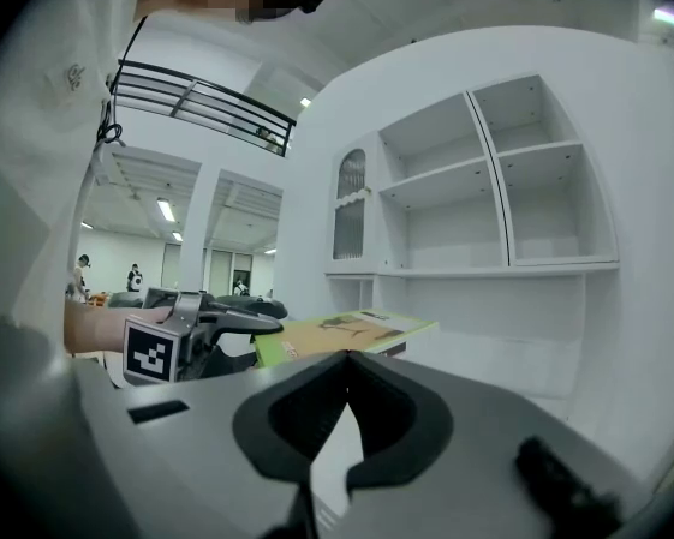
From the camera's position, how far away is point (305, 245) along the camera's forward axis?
1551 millimetres

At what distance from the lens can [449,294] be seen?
0.653 metres

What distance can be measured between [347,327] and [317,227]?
126.0cm

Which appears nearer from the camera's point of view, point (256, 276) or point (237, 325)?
point (237, 325)

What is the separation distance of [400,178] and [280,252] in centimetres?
152.3

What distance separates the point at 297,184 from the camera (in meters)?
1.883

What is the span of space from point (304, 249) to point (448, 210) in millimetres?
1170

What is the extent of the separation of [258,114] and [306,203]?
211.5cm

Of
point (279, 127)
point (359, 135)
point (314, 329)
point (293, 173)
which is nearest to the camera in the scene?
point (314, 329)

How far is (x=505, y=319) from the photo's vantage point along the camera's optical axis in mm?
487

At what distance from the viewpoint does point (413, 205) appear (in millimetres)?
740

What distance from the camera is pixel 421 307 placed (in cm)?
74.1

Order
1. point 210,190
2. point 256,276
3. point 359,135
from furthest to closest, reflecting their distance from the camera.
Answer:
point 256,276, point 210,190, point 359,135

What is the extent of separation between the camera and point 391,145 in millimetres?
754

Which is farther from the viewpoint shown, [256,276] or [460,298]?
[256,276]

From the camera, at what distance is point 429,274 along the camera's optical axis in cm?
53.1

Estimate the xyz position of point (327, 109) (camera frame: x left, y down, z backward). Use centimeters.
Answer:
(13.4, -183.8, -166.1)

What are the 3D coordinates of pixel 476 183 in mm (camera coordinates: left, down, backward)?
(-482, -297, -489)

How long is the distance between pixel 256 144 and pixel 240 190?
754mm

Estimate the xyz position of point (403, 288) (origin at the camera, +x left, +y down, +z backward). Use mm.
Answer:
(-290, 87, -766)

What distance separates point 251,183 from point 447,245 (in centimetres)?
239.6

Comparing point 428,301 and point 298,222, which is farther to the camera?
point 298,222

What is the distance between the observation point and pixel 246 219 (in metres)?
3.492
